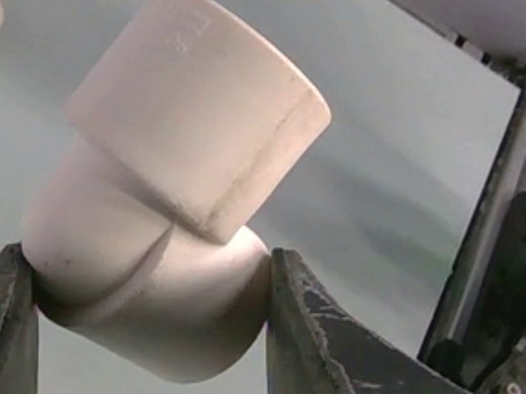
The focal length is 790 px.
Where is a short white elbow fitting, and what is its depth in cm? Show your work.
Pixel: (198, 112)
Edges: (113, 350), (239, 20)
Apparent size = sqrt((239 - 113)^2 + (350 - 20)^2) = 353 px
Physical size ≈ 5.8 cm
Depth = focal length * physical size / apparent size = 790 * 5.8 / 353 = 13.0 cm
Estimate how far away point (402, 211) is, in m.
0.588
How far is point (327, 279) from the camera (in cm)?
53.2
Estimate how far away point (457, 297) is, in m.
0.559
